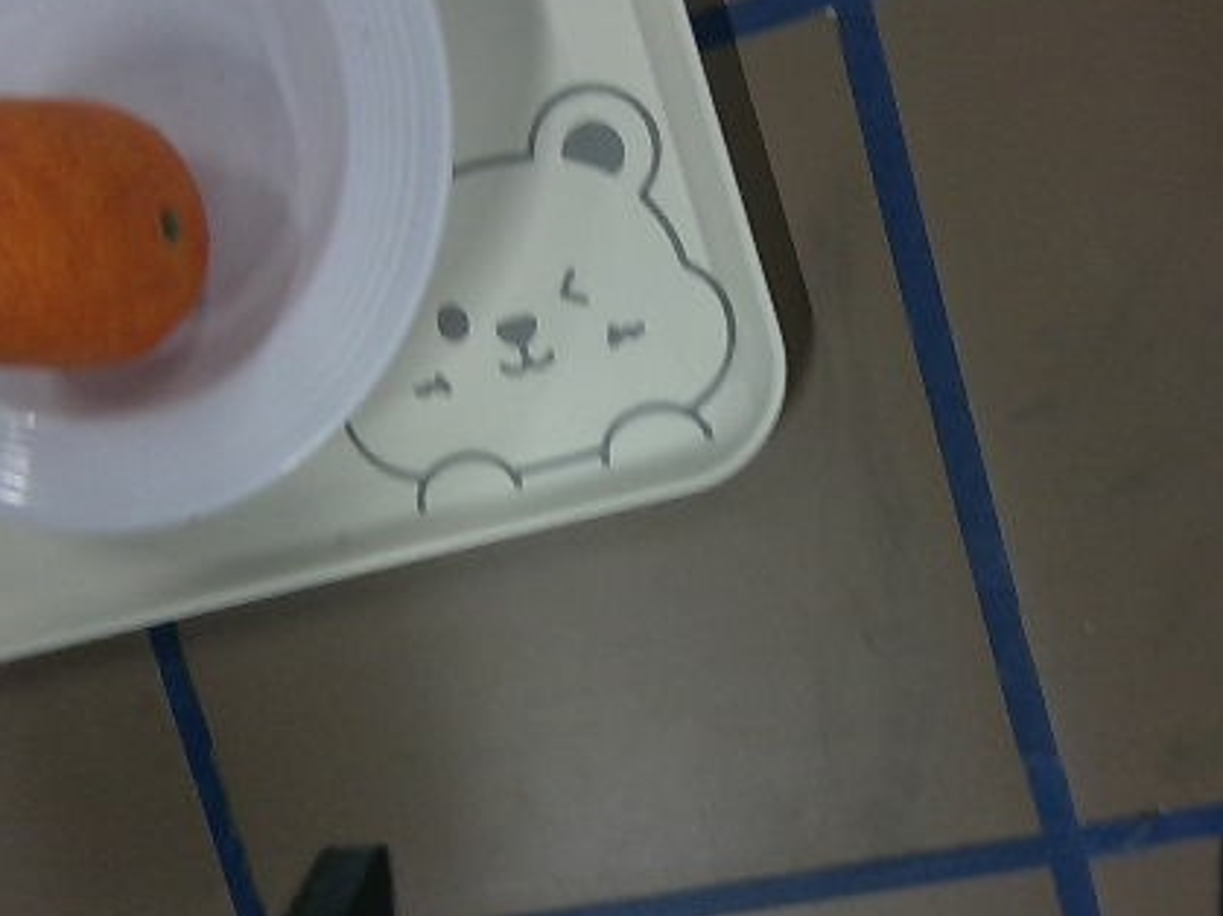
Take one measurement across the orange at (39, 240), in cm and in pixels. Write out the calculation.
Real size ≈ 6.3 cm
Endpoints: (39, 100), (39, 363)
Size in the image = 363 - 100 = 263 px
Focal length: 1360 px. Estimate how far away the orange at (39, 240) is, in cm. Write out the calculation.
Distance = focal length * real size / size in the image = 1360 * 6.3 / 263 = 32.6 cm
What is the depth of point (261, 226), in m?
0.38
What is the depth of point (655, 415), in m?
0.36
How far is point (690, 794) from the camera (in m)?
0.38
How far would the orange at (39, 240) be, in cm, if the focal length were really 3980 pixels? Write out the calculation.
Distance = focal length * real size / size in the image = 3980 * 6.3 / 263 = 95.3 cm
